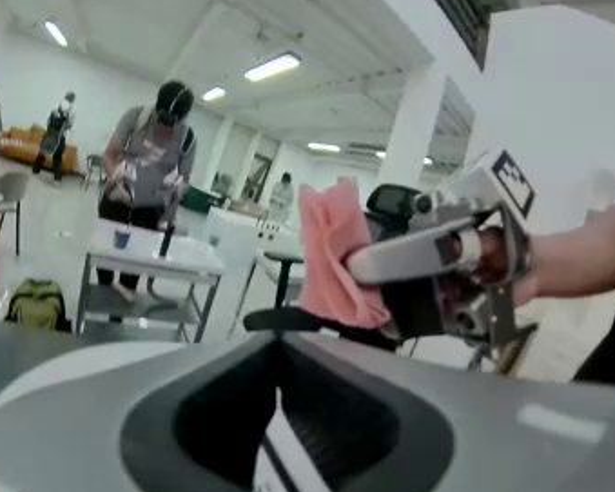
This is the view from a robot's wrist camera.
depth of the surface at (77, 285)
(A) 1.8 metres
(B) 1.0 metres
(A) 1.8 metres
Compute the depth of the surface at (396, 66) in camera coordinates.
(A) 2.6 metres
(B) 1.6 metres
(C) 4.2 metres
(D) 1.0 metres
(A) 2.6 metres
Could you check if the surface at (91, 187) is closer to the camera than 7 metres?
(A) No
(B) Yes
(B) Yes
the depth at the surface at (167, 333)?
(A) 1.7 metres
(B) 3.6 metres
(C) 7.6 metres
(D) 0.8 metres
(A) 1.7 metres
